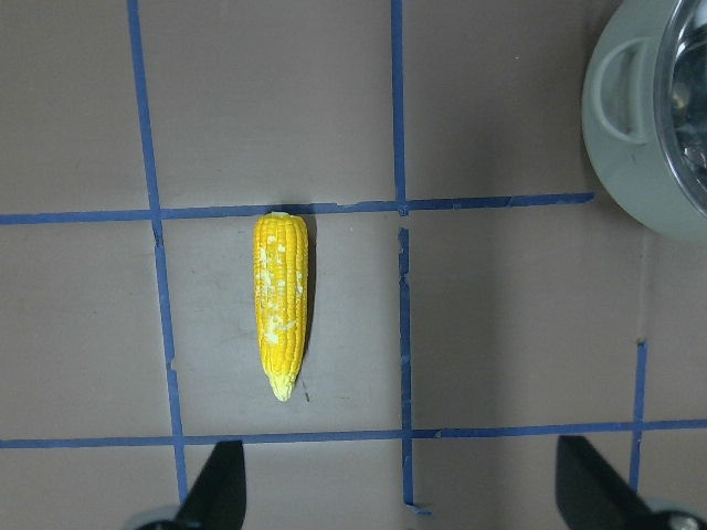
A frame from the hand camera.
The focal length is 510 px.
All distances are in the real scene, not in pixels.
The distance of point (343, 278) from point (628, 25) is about 317 mm.
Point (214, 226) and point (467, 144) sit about 254 mm from each other.
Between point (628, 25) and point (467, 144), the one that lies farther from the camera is point (467, 144).
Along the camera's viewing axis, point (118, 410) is 532 mm out.
